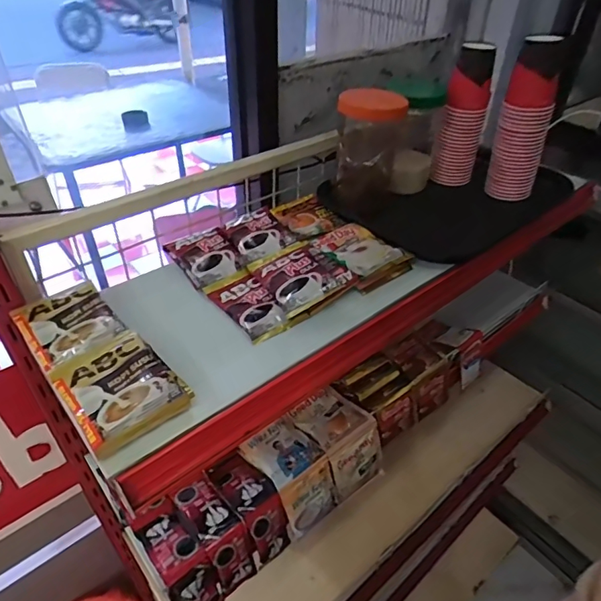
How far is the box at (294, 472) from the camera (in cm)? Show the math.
Opposite edges: (266, 427), (322, 518)
Real size ≈ 14.8 cm
Size in the image = √((322 − 266)² + (518 − 427)²) = 107 px
Focal length ≈ 470 px
Distance = focal length × real size ÷ size in the image = 470 × 14.8 ÷ 107 = 65.0 cm
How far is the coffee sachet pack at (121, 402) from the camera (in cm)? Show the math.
Opposite edges: (75, 427), (171, 369)
Real size ≈ 10.2 cm
Size in the image = √((171 − 75)² + (427 − 369)²) = 112 px
Distance = focal length × real size ÷ size in the image = 470 × 10.2 ÷ 112 = 42.8 cm
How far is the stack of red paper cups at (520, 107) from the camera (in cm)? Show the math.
Opposite edges: (544, 35), (507, 201)
Real size ≈ 25.3 cm
Size in the image = √((544 − 507)² + (201 − 35)²) = 170 px
Distance = focal length × real size ÷ size in the image = 470 × 25.3 ÷ 170 = 69.9 cm
